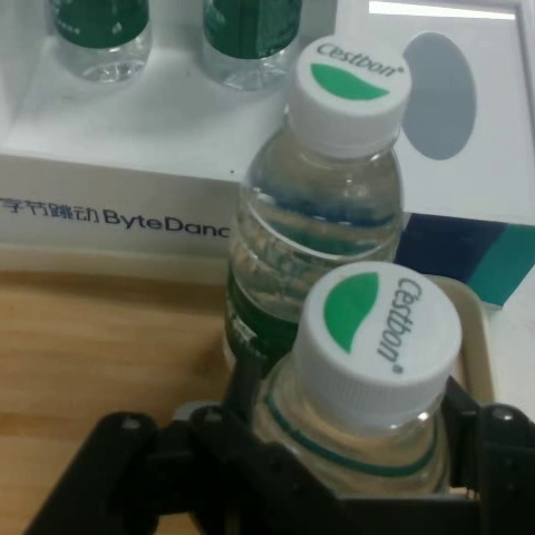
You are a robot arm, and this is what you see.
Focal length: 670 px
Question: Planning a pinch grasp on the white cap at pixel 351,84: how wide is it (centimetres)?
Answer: 3.1 centimetres

